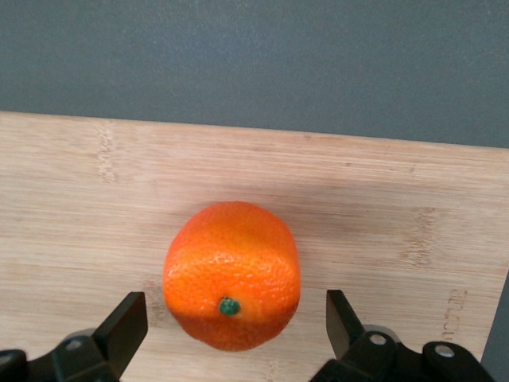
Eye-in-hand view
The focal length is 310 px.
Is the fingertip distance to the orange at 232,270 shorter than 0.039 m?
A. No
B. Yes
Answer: A
